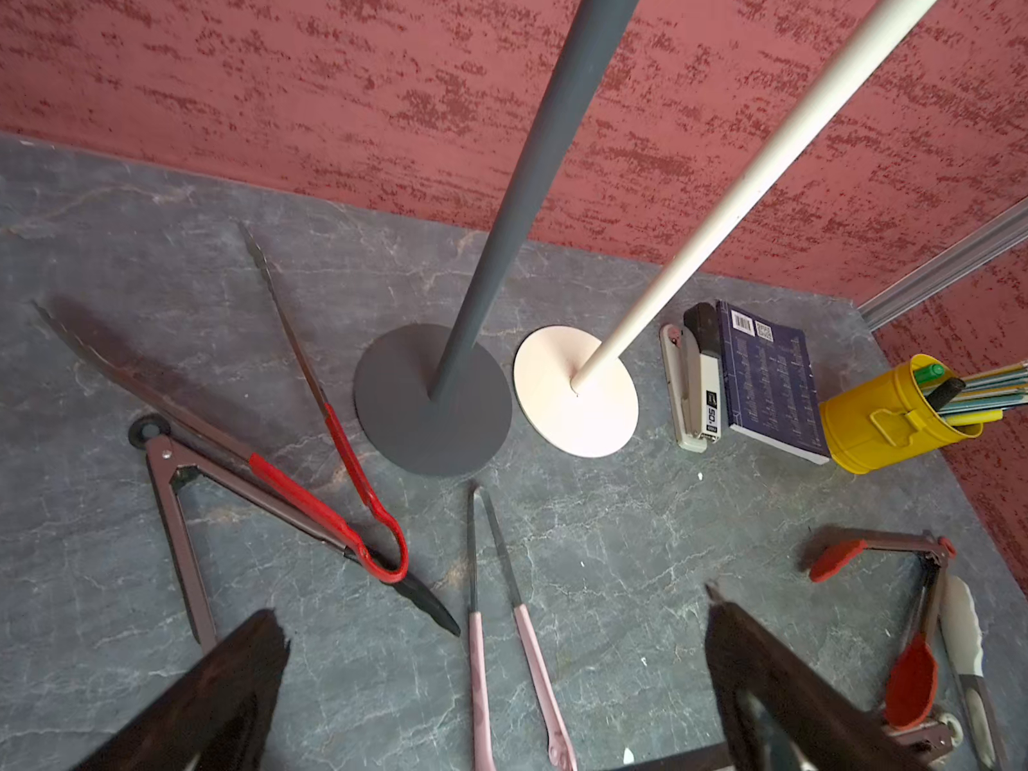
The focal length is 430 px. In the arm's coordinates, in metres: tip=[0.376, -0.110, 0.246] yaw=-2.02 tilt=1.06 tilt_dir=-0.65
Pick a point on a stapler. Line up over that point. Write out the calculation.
Stapler: pixel (691, 344)
Going straight down, the gripper lands at: (376, 658)
Error right in the picture: about 0.296 m
Error up in the picture: about 0.277 m
Picture right, in the arm's axes = (cos(yaw), sin(yaw)) = (cos(-2.02), sin(-2.02)) = (-0.434, -0.901)
Picture up, in the arm's axes = (-sin(yaw), cos(yaw)) = (0.901, -0.434)
Move = error right * picture right + error up * picture up = 0.296 * (-0.434, -0.901) + 0.277 * (0.901, -0.434) = (0.121, -0.387) m
Target = tip + move = (0.376, -0.110) + (0.121, -0.387) = (0.497, -0.497) m
Length of the move = sqrt(0.121^2 + (-0.387)^2) = 0.405 m
Lined up to begin with (within 0.02 m)? 0.405 >= 0.02, so no
